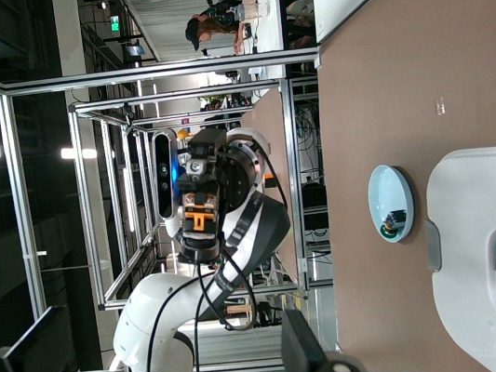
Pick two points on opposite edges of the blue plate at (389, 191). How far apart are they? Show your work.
Real span ≈ 17.6 cm
Edge pixels: (391, 166), (391, 242)
Span in pixels = 242 − 166 = 76 px
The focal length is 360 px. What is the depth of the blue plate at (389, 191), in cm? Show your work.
Depth = focal length × real span / span in pixels = 360 × 17.6 / 76 = 83.4 cm
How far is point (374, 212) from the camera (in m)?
0.911
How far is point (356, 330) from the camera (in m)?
1.185
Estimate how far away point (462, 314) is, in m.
0.408
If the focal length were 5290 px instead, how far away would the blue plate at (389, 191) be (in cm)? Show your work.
Depth = focal length × real span / span in pixels = 5290 × 17.6 / 76 = 1225.1 cm
